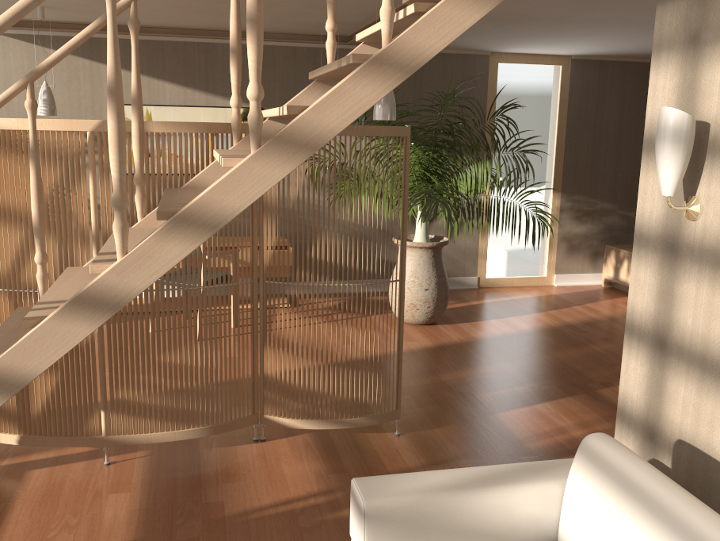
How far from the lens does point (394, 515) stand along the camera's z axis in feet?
6.66

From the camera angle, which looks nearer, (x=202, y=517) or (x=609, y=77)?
(x=202, y=517)

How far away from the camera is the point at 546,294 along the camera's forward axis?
7226 mm

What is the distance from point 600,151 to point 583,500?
6076mm

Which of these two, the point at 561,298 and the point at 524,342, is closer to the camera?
the point at 524,342

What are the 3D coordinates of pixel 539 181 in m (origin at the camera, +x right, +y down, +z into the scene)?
(1.89, -0.94, 7.41)

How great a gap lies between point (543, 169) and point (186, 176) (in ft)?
16.4

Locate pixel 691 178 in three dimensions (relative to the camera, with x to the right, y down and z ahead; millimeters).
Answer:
(1065, -294, 2270)

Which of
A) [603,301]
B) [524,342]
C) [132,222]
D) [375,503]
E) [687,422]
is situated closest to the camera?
[375,503]

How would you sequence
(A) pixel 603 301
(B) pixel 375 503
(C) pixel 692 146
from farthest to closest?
(A) pixel 603 301 > (C) pixel 692 146 > (B) pixel 375 503

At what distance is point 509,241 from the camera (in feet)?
24.5

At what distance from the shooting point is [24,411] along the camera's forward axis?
11.0 feet

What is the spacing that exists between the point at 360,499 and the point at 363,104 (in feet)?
3.98

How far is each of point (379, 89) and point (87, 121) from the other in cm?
151

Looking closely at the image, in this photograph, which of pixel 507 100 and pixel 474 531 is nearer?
pixel 474 531

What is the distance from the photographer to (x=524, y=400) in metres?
4.35

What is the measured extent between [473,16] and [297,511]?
2.11 metres

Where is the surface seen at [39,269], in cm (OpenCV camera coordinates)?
(-138, -1, 301)

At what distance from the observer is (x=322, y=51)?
662cm

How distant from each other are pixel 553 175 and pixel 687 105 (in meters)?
5.26

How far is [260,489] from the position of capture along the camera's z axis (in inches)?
126

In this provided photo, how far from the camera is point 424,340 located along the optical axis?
18.2 feet

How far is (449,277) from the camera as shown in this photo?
24.2ft
